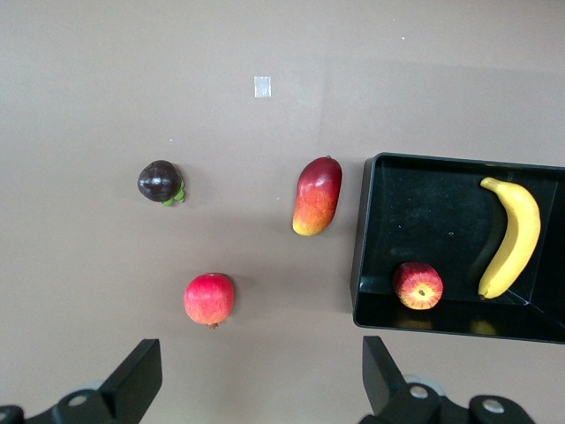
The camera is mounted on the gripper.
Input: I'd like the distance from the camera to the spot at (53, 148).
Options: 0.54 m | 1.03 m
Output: 0.54 m
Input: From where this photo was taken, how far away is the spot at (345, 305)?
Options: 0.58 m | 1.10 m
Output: 0.58 m
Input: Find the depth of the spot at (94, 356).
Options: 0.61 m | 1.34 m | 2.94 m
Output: 0.61 m
